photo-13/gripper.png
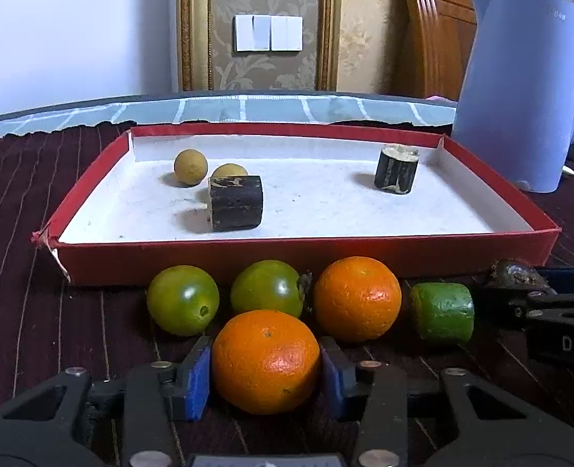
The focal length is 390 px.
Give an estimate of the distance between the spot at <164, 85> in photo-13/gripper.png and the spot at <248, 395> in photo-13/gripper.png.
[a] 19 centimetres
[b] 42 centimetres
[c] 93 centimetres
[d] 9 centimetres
c
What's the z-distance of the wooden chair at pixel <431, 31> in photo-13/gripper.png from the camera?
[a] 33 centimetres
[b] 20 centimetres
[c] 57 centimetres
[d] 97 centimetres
d
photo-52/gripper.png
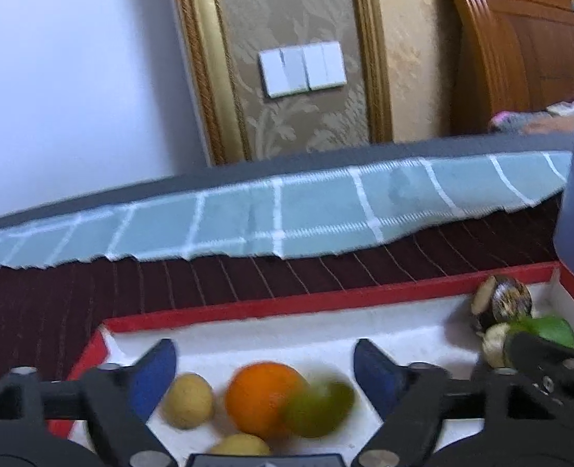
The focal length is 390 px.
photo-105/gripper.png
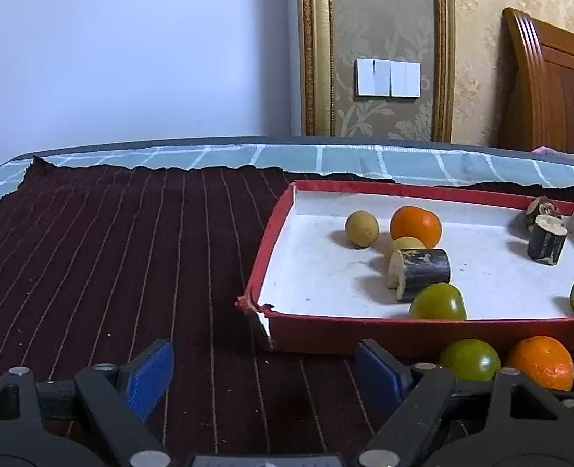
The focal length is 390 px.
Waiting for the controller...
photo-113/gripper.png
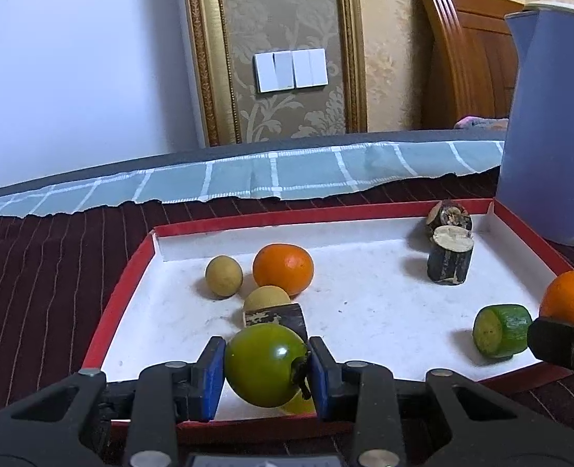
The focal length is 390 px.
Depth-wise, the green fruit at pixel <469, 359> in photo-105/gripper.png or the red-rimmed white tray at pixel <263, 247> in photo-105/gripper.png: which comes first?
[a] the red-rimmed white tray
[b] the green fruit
b
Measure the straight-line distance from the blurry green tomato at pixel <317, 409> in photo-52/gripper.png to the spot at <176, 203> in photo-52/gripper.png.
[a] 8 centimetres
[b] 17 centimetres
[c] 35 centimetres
c
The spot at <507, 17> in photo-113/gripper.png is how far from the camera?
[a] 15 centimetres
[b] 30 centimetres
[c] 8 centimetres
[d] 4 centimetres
b
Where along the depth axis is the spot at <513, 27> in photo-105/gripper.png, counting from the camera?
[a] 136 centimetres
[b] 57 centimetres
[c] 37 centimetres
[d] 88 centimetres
d
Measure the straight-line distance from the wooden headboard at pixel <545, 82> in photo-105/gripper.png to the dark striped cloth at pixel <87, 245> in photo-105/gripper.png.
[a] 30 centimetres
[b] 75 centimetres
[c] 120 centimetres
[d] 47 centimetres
c
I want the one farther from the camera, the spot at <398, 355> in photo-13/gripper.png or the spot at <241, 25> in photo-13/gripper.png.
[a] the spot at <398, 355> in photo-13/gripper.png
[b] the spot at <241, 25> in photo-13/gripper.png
b
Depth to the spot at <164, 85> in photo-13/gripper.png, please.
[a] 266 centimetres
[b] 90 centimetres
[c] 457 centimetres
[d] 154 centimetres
b
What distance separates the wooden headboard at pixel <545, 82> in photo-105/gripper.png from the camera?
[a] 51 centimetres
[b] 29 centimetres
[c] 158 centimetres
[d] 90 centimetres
d
